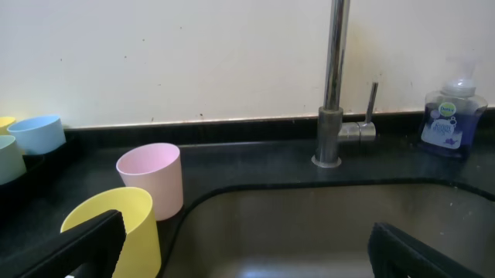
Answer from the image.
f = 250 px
Prompt: After turning the image a quarter turn counterclockwise, would the chrome faucet sit below or above the soap bottle at pixel [456, 107]?
Response: Below.

Prompt: Turn the image a quarter turn anticlockwise: which of the chrome faucet or the yellow cup at pixel [129, 200] is then nearer the left-hand edge?
Response: The chrome faucet.

Prompt: Suppose the chrome faucet is moved to where the pink cup at pixel [148, 165] now sits. Which way does it go in the image, right or left?
Response: Left.

Prompt: Turn the image upside down: which of the pink cup at pixel [148, 165] or the soap bottle at pixel [456, 107] would now appear lower?
Response: The soap bottle.

Prompt: Suppose the yellow cup at pixel [129, 200] and the soap bottle at pixel [456, 107] switched positions. On which side of the yellow cup at pixel [129, 200] would the soap bottle at pixel [456, 107] then be, left or right?
Response: Left.

Prompt: Suppose the image is cut down the middle and the two halves trade places. Would the pink cup at pixel [148, 165] then sit in the right-hand half?
Response: Yes.

